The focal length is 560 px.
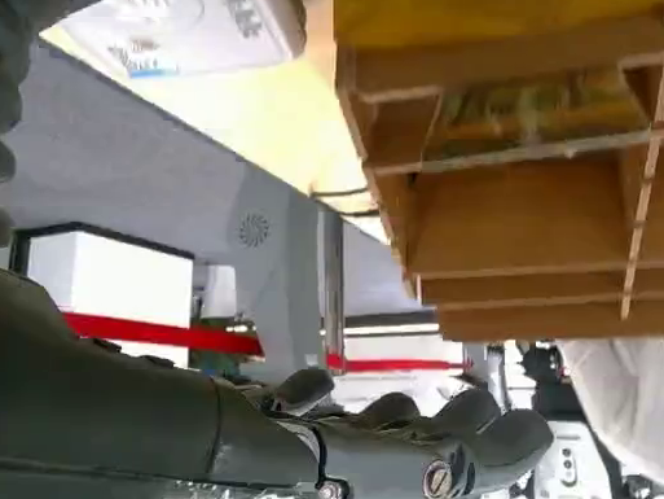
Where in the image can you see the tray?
[645,193]

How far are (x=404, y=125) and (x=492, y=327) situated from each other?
131mm

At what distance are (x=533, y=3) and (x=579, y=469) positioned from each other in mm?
2066

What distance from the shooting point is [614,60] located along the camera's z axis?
15.5 centimetres

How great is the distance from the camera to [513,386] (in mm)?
2307

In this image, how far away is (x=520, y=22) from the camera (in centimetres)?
17.0

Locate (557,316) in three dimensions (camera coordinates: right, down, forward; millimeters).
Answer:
(118, 35, 281)

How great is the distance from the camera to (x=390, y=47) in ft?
0.608

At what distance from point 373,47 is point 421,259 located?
107 millimetres

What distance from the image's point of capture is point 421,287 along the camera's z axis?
28.2cm

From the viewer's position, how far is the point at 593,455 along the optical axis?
185.6 cm

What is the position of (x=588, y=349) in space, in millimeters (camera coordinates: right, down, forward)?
(447, 174, 931)

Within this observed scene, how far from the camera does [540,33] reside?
16.8 cm

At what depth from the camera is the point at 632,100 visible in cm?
13.7
